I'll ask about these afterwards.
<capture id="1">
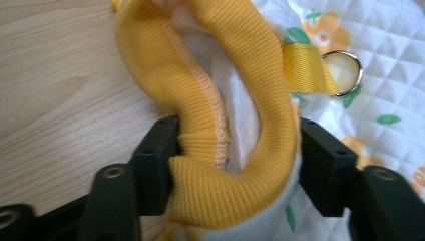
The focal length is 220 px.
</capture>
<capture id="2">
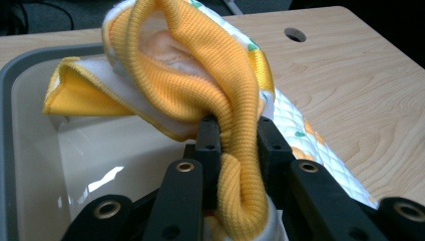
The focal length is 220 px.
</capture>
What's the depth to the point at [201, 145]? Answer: 3.1 in
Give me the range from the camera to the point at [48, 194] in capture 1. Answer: 3.8 in
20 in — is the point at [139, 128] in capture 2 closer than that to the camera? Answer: yes
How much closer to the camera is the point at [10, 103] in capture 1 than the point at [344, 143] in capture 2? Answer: 8.1 in
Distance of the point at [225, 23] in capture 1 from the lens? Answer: 2.8 in
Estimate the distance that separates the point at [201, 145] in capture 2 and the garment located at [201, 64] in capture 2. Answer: 1.7 in
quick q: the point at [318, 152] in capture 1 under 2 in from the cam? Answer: no
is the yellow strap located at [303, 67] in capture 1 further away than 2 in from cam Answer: yes
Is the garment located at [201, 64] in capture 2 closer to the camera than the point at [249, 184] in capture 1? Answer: no
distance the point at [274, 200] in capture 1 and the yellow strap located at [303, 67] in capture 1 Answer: 1.9 in
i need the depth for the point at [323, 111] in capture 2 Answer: 13.5 in
